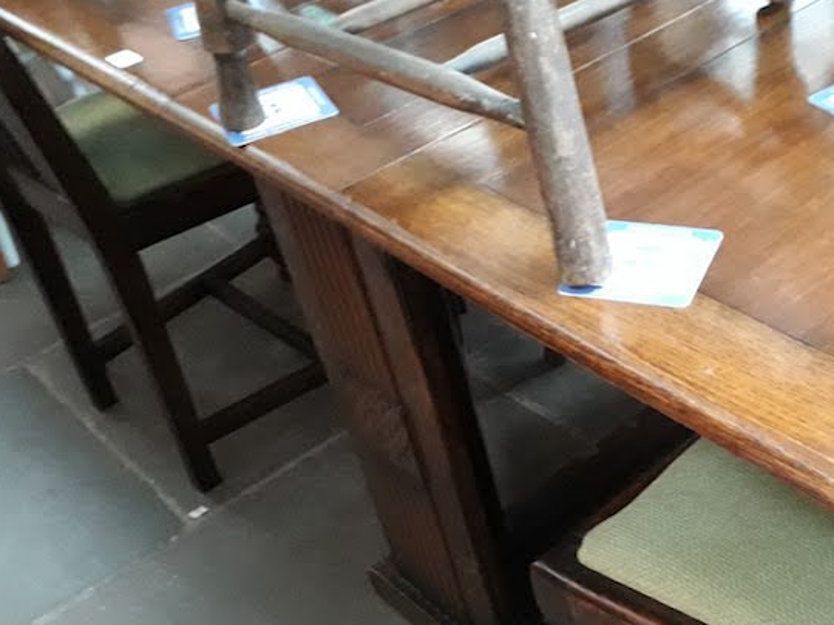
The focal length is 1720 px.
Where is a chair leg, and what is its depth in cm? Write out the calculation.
Pixel: (159, 361)
Opposite edges: (107, 241), (209, 488)
Span in the image = sqrt((209 - 107)^2 + (488 - 241)^2) = 267 px
True span ≈ 33.7 cm
Distance = focal length * true span / span in the image = 1720 * 33.7 / 267 = 217.1 cm
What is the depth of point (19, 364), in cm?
258.1
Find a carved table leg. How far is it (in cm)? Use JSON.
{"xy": [422, 456], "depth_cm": 179.4}
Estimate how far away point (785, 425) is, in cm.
122.5
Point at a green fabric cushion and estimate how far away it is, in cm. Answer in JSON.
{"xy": [805, 585], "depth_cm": 145.6}
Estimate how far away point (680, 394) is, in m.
1.254
